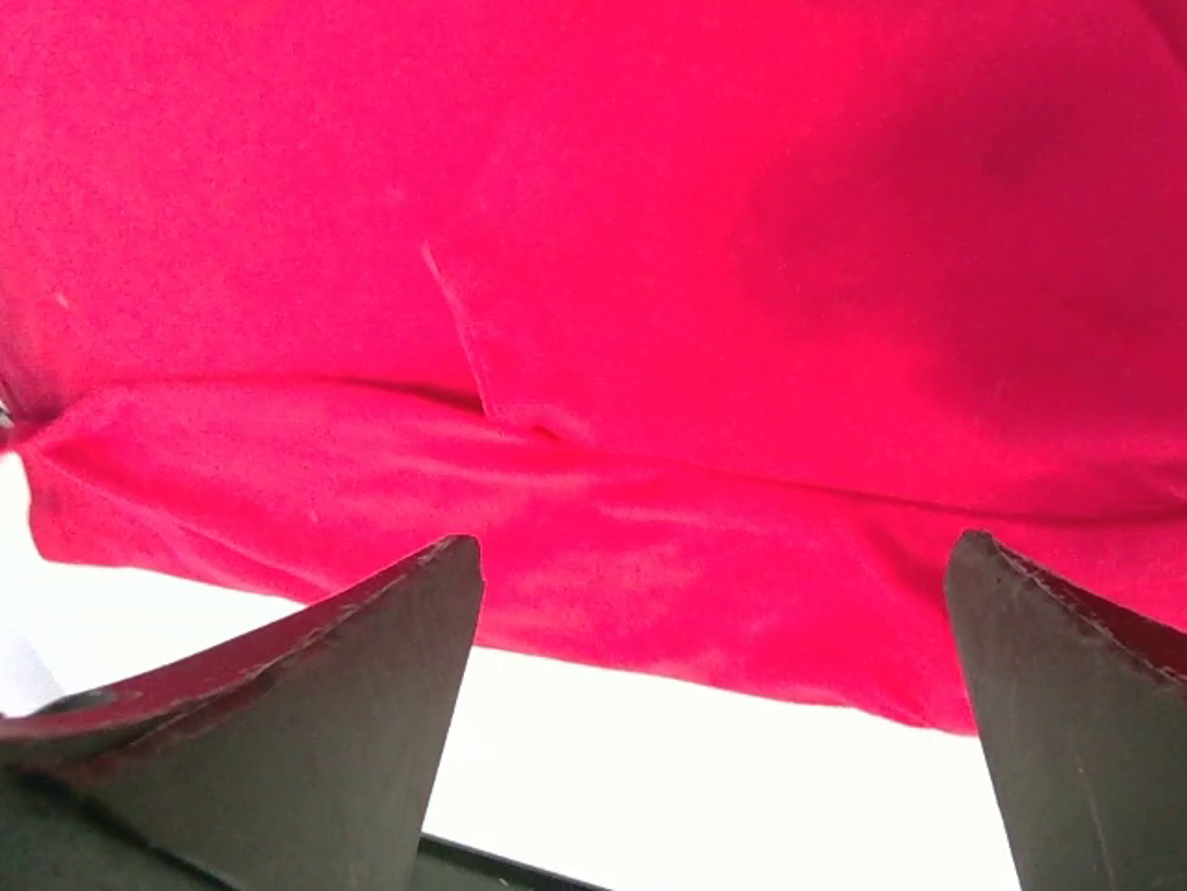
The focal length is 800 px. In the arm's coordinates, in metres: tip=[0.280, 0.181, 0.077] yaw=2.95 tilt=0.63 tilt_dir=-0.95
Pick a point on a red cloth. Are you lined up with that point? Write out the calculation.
Red cloth: at (705, 297)
Spot straight below the gripper: (815, 424)
Offset right in the image: about -0.030 m
Offset up in the image: about 0.027 m
Image right, in the arm's axes = (cos(yaw), sin(yaw)) = (cos(2.95), sin(2.95)) = (-0.982, 0.190)
Image up, in the arm's axes = (-sin(yaw), cos(yaw)) = (-0.190, -0.982)
Move = offset right * image right + offset up * image up = -0.030 * (-0.982, 0.190) + 0.027 * (-0.190, -0.982) = (0.024, -0.032) m
Target = tip + move = (0.280, 0.181) + (0.024, -0.032) = (0.304, 0.149) m
Distance to move = sqrt(0.024^2 + (-0.032)^2) = 0.040 m
Lined up (within 0.02 m)? 0.040 >= 0.02, so no
